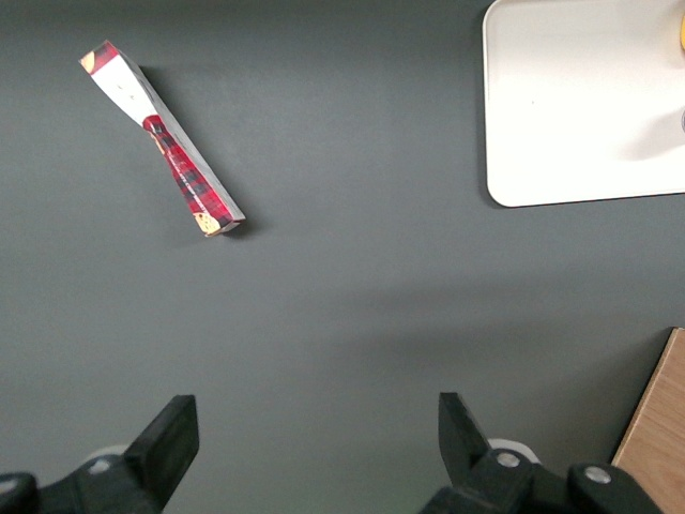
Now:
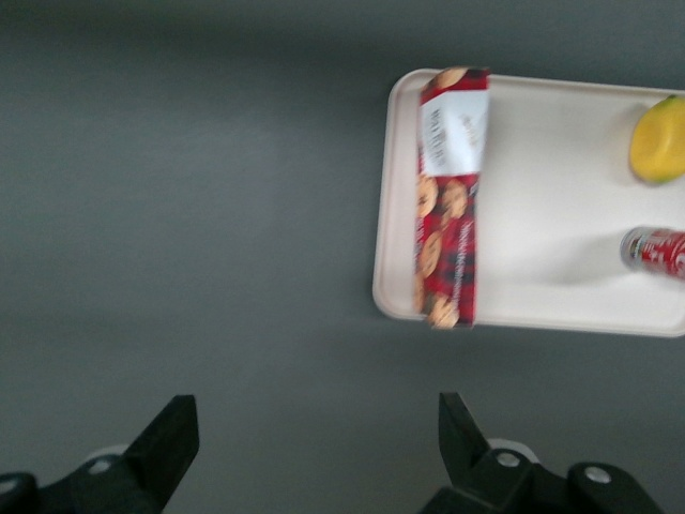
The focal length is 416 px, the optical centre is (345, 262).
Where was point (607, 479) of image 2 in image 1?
on the gripper
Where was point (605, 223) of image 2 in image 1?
[666, 102]
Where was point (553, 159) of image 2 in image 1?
[618, 55]
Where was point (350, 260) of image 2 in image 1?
[463, 166]
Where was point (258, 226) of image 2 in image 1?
[385, 148]
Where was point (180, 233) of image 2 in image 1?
[321, 165]
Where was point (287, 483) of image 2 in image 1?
[432, 365]
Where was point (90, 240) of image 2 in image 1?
[247, 182]
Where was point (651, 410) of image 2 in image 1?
out of view
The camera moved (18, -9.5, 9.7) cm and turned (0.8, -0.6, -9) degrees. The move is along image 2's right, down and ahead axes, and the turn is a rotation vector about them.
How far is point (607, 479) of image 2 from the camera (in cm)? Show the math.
Match in image 1: it moves with the camera, so can't triangulate
Estimated depth ≈ 9.2 cm
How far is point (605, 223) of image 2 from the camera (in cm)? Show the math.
Match in image 1: (666, 102)
Lens distortion: small
Without the rotation = (666, 102) rotated by (-0.8, 0.6, 9) degrees = (692, 160)
Shift in x = 692 − 605 = 87 px
Pixels from centre = 692 − 345 = 347 px
Depth = (focal length × move right − pixels from centre × move ahead) / shift = (416 × 18 − 347 × 9.7) / 87 = (7488 − 3365.9) / 87 = 4122.1 / 87 = 47.4 cm
